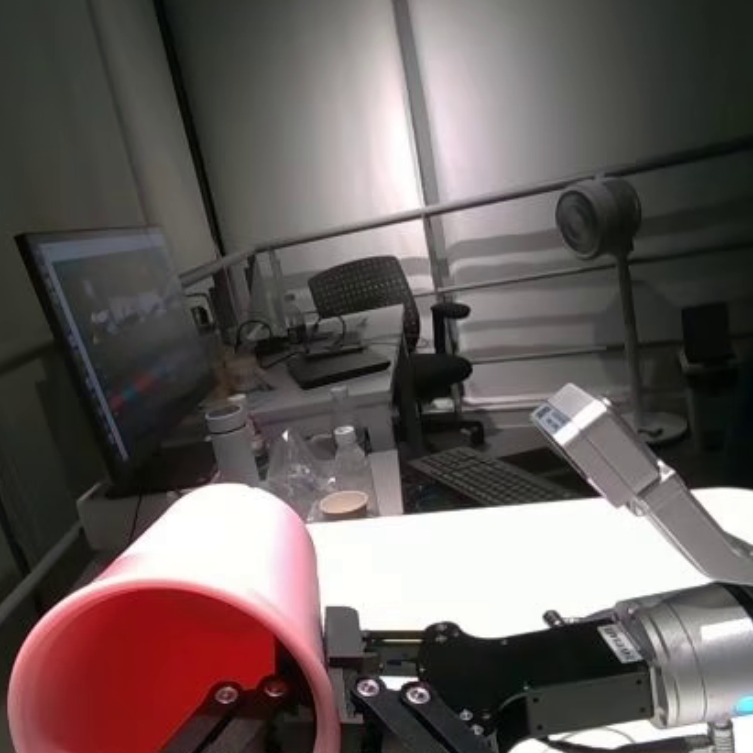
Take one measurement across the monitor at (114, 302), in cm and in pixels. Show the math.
Actual size ≈ 37.5 cm
Edge pixels: (86, 231), (168, 434)
Apparent size = √((168 − 86)² + (434 − 231)²) = 219 px
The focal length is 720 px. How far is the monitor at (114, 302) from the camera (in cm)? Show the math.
Depth = focal length × actual size ÷ apparent size = 720 × 37.5 ÷ 219 = 123.3 cm
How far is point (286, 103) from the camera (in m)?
3.154
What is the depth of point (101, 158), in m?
2.378
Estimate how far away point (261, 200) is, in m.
3.353
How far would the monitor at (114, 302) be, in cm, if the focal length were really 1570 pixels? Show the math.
Depth = focal length × actual size ÷ apparent size = 1570 × 37.5 ÷ 219 = 268.8 cm
